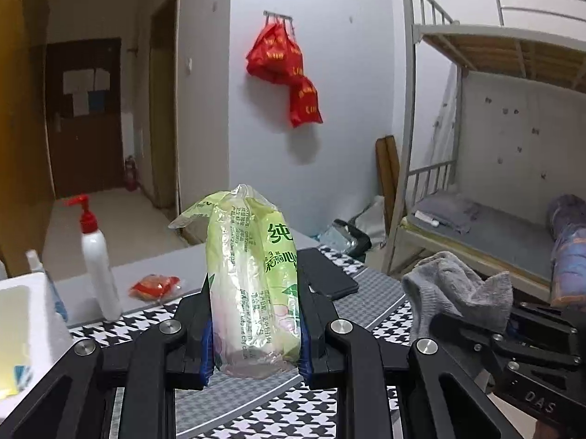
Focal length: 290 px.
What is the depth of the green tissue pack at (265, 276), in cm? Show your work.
True span ≈ 3.1 cm
Edges: (210, 295), (296, 266)
Apparent span = sqrt((296 - 210)^2 + (295 - 266)^2) = 91 px
Depth = focal length * true span / apparent span = 290 * 3.1 / 91 = 9.9 cm
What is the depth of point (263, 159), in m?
1.601
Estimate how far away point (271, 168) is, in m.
1.645
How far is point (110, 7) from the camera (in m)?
2.820
